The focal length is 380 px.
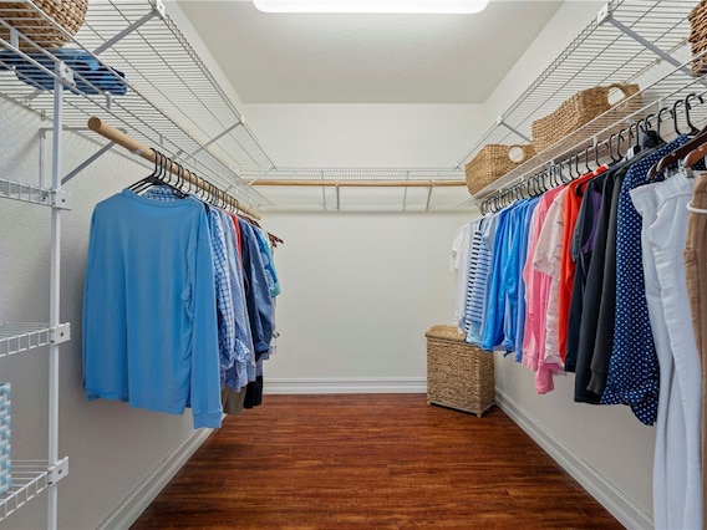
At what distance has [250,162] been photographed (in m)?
3.27

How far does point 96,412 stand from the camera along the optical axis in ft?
4.85

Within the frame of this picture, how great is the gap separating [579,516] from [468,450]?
0.66 metres

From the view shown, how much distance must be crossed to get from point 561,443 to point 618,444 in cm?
48

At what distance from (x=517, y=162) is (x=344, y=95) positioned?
157cm

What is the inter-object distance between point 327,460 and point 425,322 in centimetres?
154

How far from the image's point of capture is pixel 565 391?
82.9 inches

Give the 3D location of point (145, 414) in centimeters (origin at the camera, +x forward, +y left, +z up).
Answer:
(182, 99, -71)

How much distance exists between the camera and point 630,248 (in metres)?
1.00

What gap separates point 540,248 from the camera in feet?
4.56

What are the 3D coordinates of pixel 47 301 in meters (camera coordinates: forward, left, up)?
(1.25, 1.00, -0.12)

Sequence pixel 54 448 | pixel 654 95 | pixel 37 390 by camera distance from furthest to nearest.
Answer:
pixel 654 95, pixel 37 390, pixel 54 448

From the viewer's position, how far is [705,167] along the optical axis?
0.98 m

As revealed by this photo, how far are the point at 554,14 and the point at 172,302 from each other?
257cm

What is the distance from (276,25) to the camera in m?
2.31

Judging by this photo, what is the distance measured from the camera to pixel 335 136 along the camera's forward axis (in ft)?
11.0

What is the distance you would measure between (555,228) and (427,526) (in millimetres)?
1340

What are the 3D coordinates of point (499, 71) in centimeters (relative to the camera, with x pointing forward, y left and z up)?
(284, -109, 145)

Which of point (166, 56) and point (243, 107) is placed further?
point (243, 107)

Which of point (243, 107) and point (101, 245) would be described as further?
point (243, 107)

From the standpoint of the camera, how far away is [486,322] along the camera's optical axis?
5.88 ft

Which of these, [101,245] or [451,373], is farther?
[451,373]

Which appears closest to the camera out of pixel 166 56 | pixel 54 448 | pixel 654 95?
pixel 54 448
